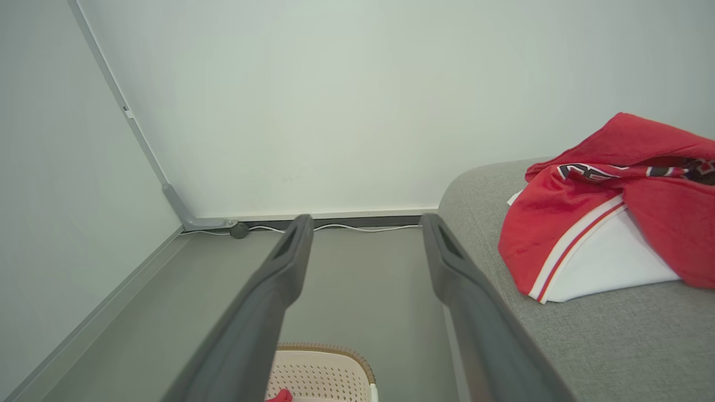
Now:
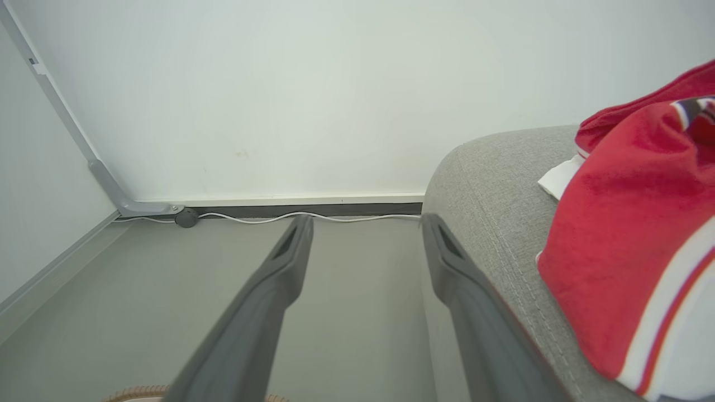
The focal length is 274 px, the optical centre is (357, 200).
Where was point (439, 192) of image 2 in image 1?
[447, 208]
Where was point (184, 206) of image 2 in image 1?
[238, 221]
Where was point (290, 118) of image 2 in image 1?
[328, 149]
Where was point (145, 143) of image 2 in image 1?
[209, 171]
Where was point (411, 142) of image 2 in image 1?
[425, 166]
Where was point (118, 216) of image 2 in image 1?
[183, 230]
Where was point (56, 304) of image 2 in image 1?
[140, 301]
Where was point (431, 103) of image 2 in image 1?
[440, 136]
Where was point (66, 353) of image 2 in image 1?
[157, 338]
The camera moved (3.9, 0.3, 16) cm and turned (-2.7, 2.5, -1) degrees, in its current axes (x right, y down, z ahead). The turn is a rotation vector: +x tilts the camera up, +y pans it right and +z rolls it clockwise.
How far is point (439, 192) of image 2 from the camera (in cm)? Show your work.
Same point in image 1: (447, 208)
Lens distortion: small
Corrected for the turn = (447, 208) rotated by (2.7, -2.5, 1) degrees = (434, 197)
Shift in x = 434 - 439 = -5 px, too small to triangulate
Depth: about 34.6 cm
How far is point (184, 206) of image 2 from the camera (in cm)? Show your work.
Same point in image 1: (238, 221)
Lens distortion: small
Corrected for the turn = (238, 221) rotated by (2.7, -2.5, 1) degrees = (224, 206)
Shift in x = 224 - 184 = 40 px
Pixels from centre = 224 - 357 = -133 px
Depth = (focal length * move right - pixels from centre * move ahead) / shift = (274 * 3.9 - (-133) * 16) / 40 = (1068.6 - (-2128)) / 40 = 3196.6 / 40 = 79.9 cm
